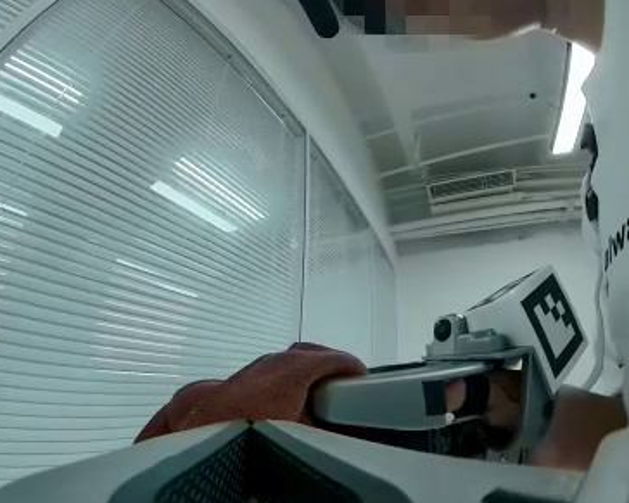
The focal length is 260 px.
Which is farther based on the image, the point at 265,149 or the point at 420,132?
the point at 420,132

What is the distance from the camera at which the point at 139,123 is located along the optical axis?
44.3 cm

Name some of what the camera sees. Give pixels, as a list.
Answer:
- reddish-brown cloth [260, 381]

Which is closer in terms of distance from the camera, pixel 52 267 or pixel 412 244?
pixel 52 267

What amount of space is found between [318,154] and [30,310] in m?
1.204

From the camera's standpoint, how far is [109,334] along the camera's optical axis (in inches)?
12.66

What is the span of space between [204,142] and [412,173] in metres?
2.325

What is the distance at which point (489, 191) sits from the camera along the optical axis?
208.4 centimetres

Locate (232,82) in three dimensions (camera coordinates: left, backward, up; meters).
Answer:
(0.237, -0.764, 0.558)

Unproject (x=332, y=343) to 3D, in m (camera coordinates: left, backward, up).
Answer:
(-0.083, -1.038, -0.373)

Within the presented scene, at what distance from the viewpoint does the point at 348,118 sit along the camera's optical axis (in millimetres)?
1880

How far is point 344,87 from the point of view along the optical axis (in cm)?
189.8

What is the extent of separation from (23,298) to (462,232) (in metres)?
2.896

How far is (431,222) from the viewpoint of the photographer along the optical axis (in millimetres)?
2453

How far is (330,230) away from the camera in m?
1.210

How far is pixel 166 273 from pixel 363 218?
1.486 meters

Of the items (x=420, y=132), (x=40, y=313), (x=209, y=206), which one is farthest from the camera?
(x=420, y=132)

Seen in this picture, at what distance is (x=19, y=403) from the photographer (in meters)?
0.170
